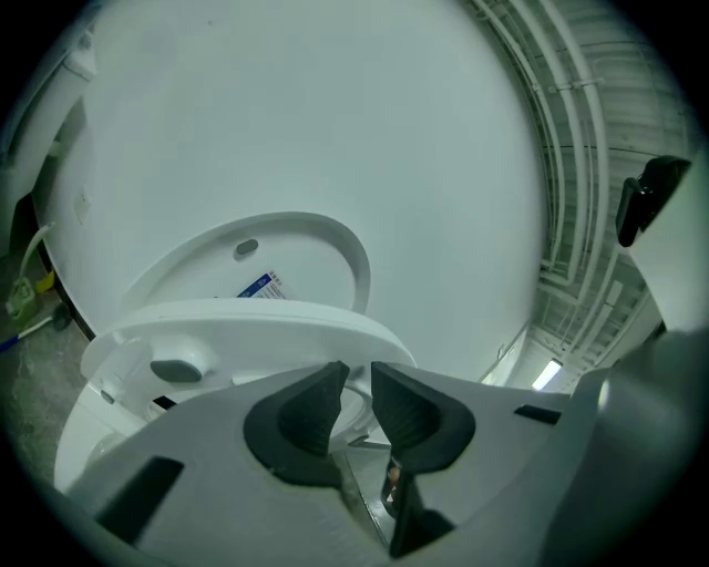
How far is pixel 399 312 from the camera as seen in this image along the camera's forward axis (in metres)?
0.53

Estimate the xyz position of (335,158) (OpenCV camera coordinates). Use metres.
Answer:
(-0.041, -0.259, 0.309)

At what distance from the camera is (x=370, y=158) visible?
338mm

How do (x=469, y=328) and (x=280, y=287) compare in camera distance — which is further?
(x=469, y=328)

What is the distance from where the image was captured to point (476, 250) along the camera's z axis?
2.003 feet

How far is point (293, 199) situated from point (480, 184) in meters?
0.69

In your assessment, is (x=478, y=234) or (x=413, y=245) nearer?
(x=413, y=245)

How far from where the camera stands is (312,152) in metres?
0.29

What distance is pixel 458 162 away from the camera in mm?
444

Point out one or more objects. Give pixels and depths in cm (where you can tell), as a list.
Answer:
- lid [299, 238]: 30.7 cm
- toilet seat [255, 326]

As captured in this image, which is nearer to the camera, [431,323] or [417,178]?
[417,178]

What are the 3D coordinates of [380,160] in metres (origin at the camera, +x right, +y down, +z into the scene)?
(0.063, -0.290, 0.348)

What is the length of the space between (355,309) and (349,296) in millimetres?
38

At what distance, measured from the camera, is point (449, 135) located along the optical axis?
40.0 centimetres

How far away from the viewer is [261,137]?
23.6cm

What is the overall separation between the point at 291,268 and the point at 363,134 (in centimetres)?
34.3

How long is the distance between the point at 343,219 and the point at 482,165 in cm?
65.2

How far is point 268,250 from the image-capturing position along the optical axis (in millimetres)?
281
